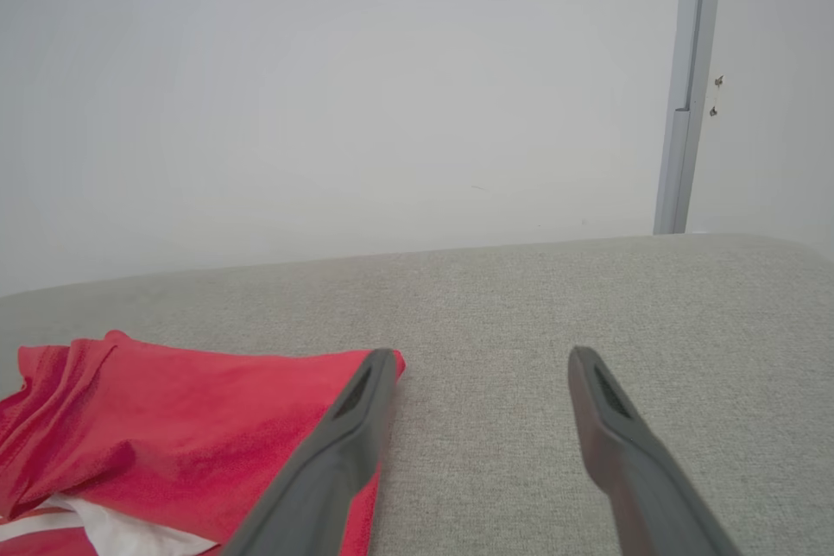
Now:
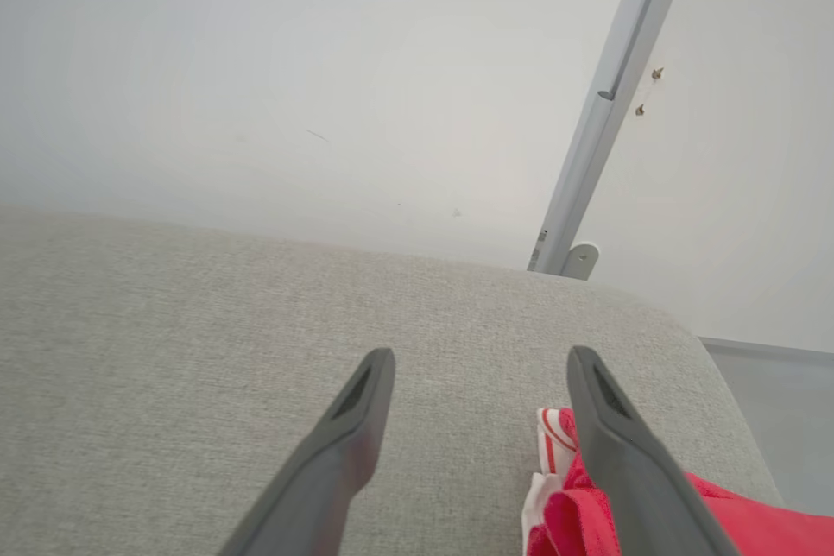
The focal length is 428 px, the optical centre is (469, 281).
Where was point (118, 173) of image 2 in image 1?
[349, 242]
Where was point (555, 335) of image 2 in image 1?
[686, 263]
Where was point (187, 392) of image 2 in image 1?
[453, 305]
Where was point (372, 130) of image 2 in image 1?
[512, 175]
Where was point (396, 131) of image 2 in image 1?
[529, 171]
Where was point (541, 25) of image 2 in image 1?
[620, 71]
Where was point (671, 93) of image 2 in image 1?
[736, 93]
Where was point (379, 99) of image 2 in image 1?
[515, 151]
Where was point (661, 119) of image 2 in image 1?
[735, 114]
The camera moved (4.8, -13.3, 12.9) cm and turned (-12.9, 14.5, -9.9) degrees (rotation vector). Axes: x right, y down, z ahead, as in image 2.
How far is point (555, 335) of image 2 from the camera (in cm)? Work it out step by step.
Same point in image 1: (686, 263)
Lens distortion: small
Without the rotation = (686, 263) rotated by (12.9, -14.5, 9.9) degrees = (575, 197)
Disparity in y = 197 - 335 = -138 px
Pixels from centre = 197 - 281 = -84 px
Depth = (focal length · move down - pixels from centre · move ahead) / disparity = (428 · (-13.3) - (-84) · 12.9) / (-138) = (-5692.4 - (-1083.6)) / (-138) = -4608.8 / (-138) = 33.4 cm
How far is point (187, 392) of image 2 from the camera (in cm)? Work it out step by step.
Same point in image 1: (453, 305)
Lens distortion: small
Without the rotation = (453, 305) rotated by (12.9, -14.5, 9.9) degrees = (345, 194)
Disparity in y = 194 - 392 = -198 px
Pixels from centre = 194 - 281 = -87 px
Depth = (focal length · move down - pixels from centre · move ahead) / disparity = (428 · (-13.3) - (-87) · 12.9) / (-198) = (-5692.4 - (-1122.3)) / (-198) = -4570.1 / (-198) = 23.1 cm
